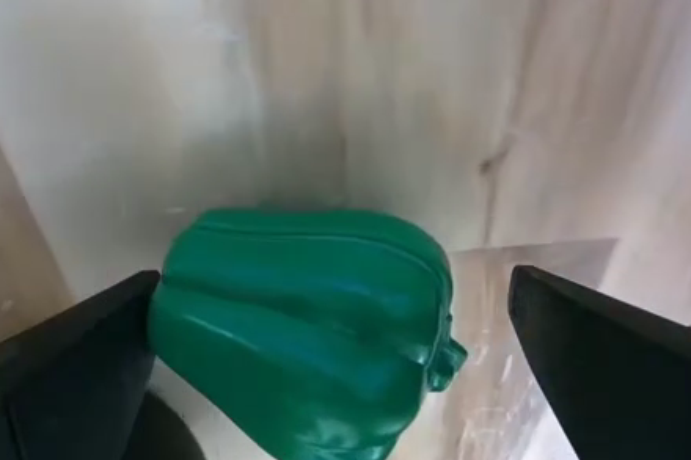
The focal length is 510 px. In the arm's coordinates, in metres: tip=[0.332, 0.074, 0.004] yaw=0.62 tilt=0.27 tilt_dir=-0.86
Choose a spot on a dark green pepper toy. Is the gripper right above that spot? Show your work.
Dark green pepper toy: pixel (302, 305)
Spot straight below the gripper: (334, 291)
Error right in the image ≈ -0.008 m
Error up in the image ≈ 0.012 m (as if seen from straight overhead; perspective puts the point's pixel below the landing spot)
Image right, in the arm's axes = (cos(yaw), sin(yaw)) = (cos(0.62), sin(0.62)) = (0.814, 0.581)
Image up, in the arm's axes = (-sin(yaw), cos(yaw)) = (-0.581, 0.814)
Move = error right × image right + error up × image up = -0.008 × (0.814, 0.581) + 0.012 × (-0.581, 0.814) = (-0.013, 0.005) m
Target = tip + move = (0.332, 0.074) + (-0.013, 0.005) = (0.319, 0.079) m
Distance to move = √((-0.013)² + 0.005²) = 0.014 m
Lined up (within 0.02 m)? 0.014 < 0.02, so yes
